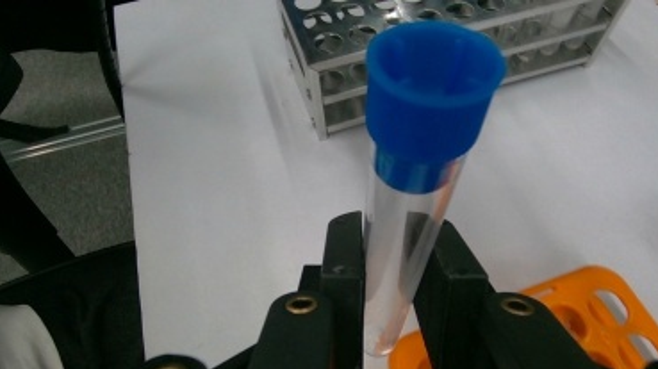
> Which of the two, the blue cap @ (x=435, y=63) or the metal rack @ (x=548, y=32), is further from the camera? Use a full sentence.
Of the blue cap @ (x=435, y=63) and the metal rack @ (x=548, y=32), the one sitting further away is the metal rack.
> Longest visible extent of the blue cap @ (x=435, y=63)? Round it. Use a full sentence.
Physically, the blue cap @ (x=435, y=63) is about 2 centimeters in length.
